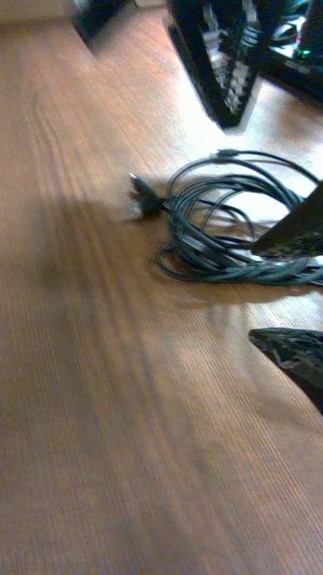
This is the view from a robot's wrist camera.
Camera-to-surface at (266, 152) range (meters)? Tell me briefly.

0.294 m.

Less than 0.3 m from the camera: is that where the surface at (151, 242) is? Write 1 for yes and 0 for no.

1

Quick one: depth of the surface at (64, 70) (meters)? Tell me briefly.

Approximately 0.440 m.

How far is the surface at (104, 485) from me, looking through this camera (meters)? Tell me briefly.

The depth is 0.131 m.

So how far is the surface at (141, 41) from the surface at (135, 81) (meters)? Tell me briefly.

My estimate is 0.184 m.

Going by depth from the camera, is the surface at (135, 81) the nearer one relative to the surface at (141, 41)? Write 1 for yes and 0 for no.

1

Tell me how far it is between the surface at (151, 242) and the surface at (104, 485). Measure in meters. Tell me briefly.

approx 0.154 m

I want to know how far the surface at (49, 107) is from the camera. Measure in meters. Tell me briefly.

The depth is 0.364 m.

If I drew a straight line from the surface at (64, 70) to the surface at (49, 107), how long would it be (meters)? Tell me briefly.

I'd say 0.129 m.

